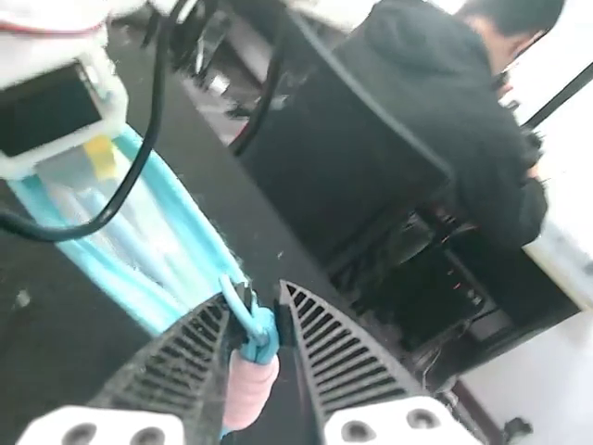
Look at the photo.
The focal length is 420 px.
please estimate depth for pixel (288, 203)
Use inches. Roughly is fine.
32in
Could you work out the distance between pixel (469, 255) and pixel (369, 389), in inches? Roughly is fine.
57in
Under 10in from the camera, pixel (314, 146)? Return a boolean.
false
